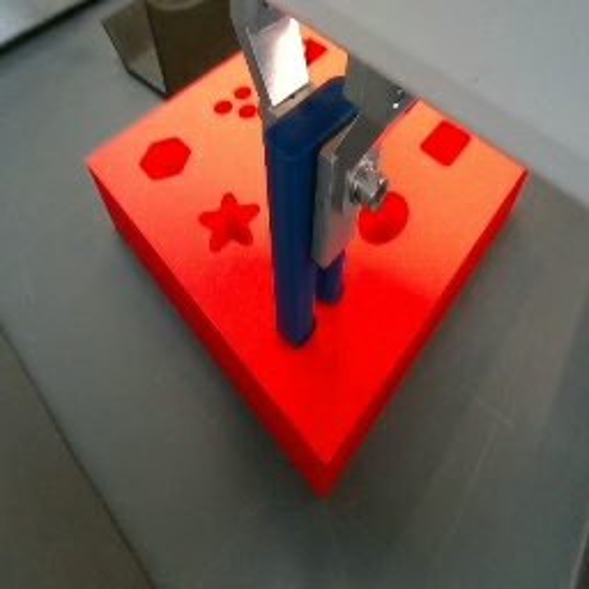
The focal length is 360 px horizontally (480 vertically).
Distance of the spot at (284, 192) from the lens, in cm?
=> 12.2 centimeters.
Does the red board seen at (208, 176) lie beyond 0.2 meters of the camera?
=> Yep.
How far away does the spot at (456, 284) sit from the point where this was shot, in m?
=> 0.223 meters.
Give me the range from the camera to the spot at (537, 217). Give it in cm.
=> 28.2 centimeters.
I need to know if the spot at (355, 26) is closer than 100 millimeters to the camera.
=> Yep.
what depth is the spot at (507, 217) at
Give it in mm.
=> 283 millimeters.
